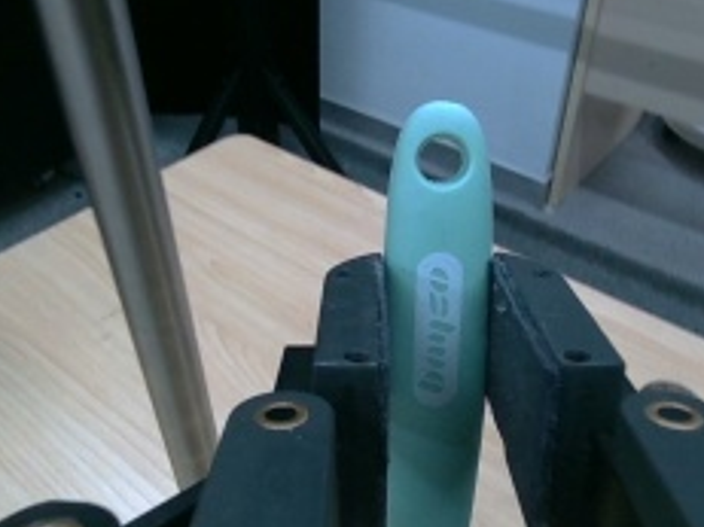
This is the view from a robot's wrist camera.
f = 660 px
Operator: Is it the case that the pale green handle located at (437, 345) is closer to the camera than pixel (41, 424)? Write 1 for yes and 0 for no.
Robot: 1
